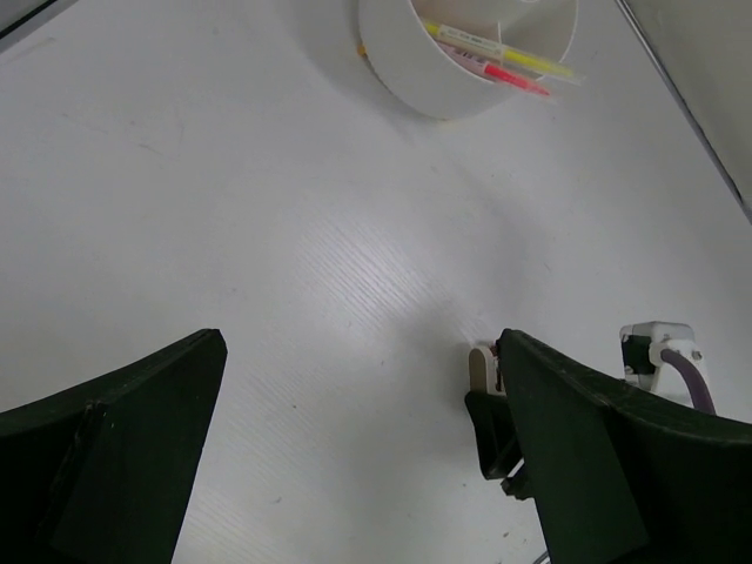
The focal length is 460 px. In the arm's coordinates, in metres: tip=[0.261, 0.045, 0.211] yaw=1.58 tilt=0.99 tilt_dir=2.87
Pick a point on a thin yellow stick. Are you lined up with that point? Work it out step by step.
Thin yellow stick: at (508, 55)
Where the gripper would land if lowered vertically: (261, 323)
Gap right in the image ≈ 0.143 m
Gap up in the image ≈ 0.177 m
Image right, in the arm's axes = (cos(yaw), sin(yaw)) = (cos(1.58), sin(1.58)) = (-0.009, 1.000)
Image up, in the arm's axes = (-sin(yaw), cos(yaw)) = (-1.000, -0.009)
Move = gap right · image right + gap up · image up = 0.143 · (-0.009, 1.000) + 0.177 · (-1.000, -0.009) = (-0.178, 0.141) m
New position = tip + move = (0.261, 0.045) + (-0.178, 0.141) = (0.083, 0.186) m
Distance to move = √((-0.178)² + 0.141²) = 0.227 m
Lined up (within 0.02 m)? 0.227 ≥ 0.02, so no
